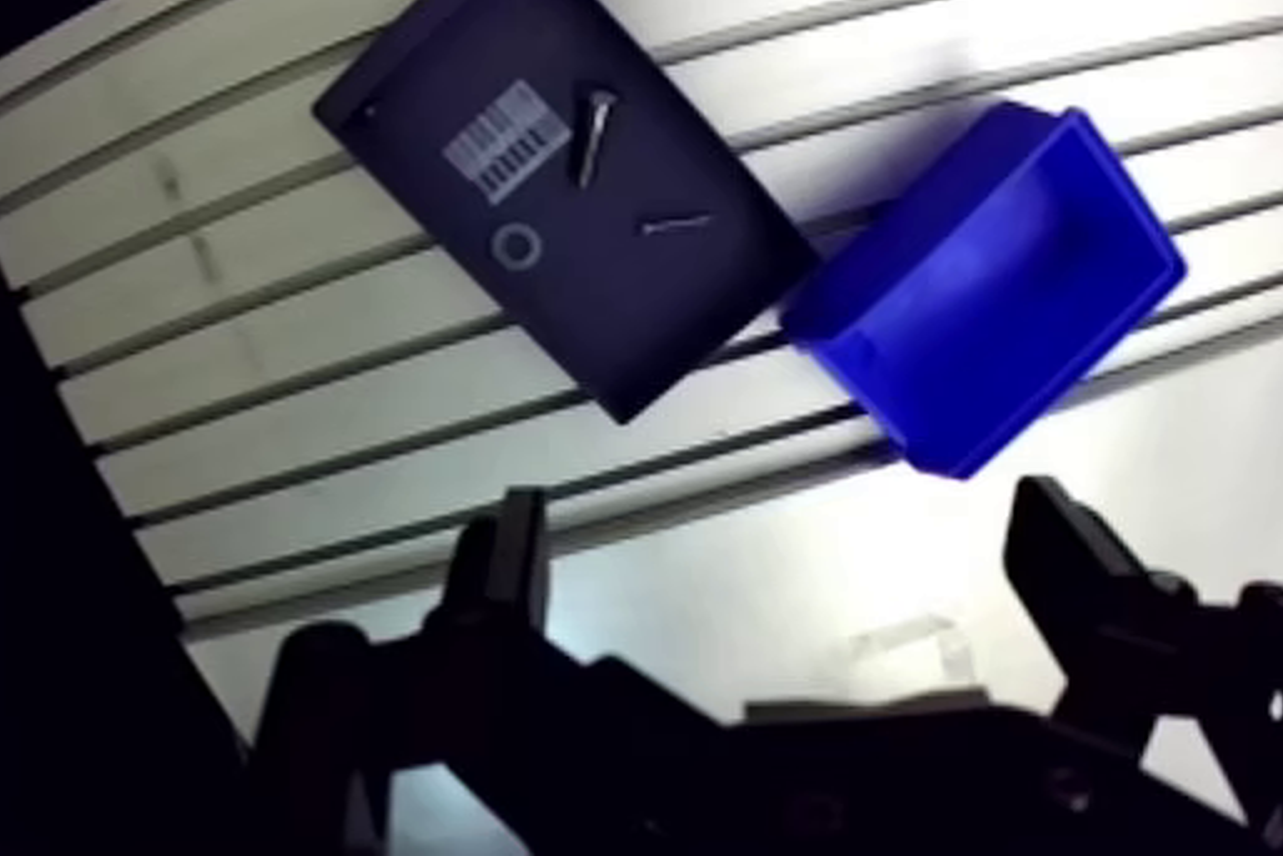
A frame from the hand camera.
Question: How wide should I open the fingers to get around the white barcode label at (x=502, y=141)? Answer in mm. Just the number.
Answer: 52

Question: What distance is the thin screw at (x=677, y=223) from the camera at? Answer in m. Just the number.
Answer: 0.441

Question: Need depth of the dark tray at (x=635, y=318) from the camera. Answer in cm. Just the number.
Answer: 46.2

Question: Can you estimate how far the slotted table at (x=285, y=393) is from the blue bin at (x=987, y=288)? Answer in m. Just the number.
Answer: 0.370

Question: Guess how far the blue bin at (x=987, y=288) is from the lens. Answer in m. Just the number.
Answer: 0.466

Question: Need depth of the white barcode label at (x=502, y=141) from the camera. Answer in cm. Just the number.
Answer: 42.8

